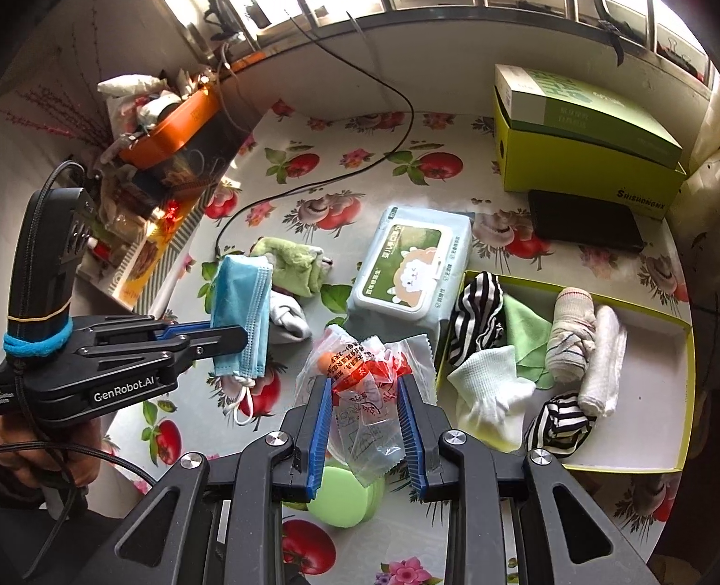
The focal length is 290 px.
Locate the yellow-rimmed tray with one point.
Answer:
[689,393]

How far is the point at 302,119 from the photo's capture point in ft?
1.727

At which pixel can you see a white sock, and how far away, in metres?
(488, 398), 0.188 metres

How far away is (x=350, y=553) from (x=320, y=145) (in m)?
0.617

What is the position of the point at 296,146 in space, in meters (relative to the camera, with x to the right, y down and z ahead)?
(-0.126, -0.292, 0.511)

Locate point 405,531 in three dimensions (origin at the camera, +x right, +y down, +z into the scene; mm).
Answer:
(40, 212, 187)

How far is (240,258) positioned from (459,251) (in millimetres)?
176

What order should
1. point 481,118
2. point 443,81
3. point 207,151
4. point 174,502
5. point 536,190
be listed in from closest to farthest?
point 174,502 → point 536,190 → point 443,81 → point 481,118 → point 207,151

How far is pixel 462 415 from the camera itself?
208 mm

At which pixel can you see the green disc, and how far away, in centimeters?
[346,500], 16.6 centimeters

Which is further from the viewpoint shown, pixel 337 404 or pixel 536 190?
pixel 536 190

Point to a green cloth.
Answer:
(526,333)

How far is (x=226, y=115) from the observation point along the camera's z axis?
1.721 feet

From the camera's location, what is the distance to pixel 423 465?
0.069 meters

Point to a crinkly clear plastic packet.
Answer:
(363, 393)

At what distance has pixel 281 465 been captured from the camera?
6.9 centimetres

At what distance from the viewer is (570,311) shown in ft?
0.634

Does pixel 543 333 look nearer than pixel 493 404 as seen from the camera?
No

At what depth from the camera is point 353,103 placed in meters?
0.475

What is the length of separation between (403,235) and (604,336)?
208mm

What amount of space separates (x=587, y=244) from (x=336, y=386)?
328 mm

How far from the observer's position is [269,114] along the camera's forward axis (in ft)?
1.585
